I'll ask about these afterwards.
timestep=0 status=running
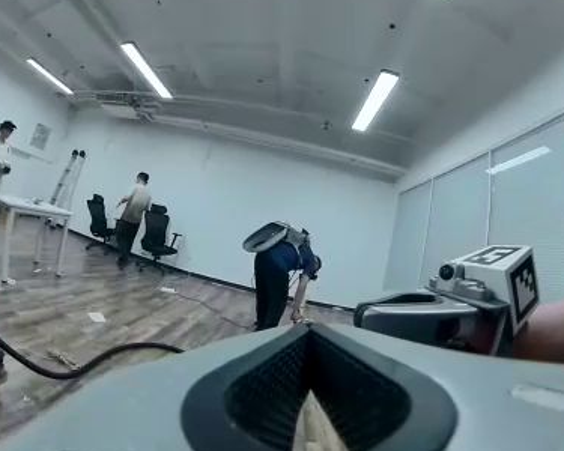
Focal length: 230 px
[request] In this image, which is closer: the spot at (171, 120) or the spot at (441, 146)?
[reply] the spot at (441, 146)
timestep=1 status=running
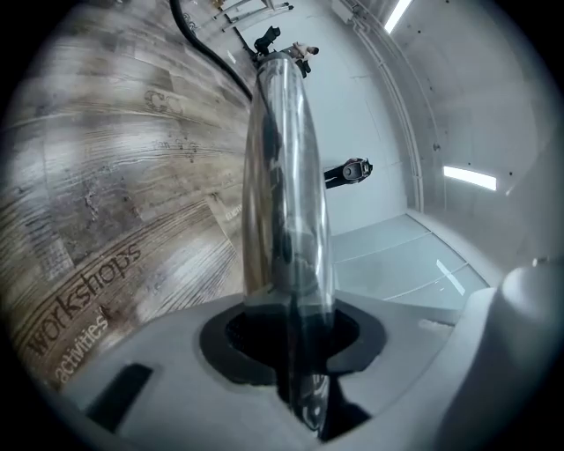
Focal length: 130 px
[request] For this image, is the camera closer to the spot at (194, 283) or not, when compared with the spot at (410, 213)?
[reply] yes
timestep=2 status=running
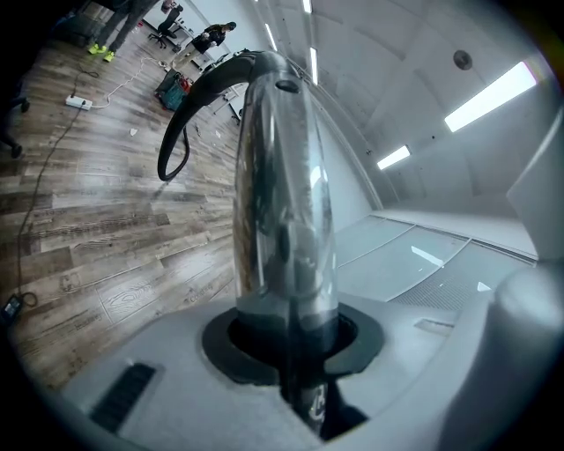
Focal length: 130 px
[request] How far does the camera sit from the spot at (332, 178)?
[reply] 407 centimeters
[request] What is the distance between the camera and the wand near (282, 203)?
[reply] 6 centimeters
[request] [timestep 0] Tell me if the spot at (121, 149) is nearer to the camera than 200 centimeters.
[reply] no
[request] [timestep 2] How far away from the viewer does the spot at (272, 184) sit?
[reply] 6 centimeters
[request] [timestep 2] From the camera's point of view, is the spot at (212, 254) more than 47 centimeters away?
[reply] yes
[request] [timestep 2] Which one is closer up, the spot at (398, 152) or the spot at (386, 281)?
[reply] the spot at (386, 281)
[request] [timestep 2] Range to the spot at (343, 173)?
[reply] 399 centimeters
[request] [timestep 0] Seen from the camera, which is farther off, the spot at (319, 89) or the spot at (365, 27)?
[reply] the spot at (319, 89)
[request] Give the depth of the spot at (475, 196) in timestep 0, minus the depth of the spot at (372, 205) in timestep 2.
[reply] -207 centimeters
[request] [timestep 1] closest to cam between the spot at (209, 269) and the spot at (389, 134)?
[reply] the spot at (209, 269)
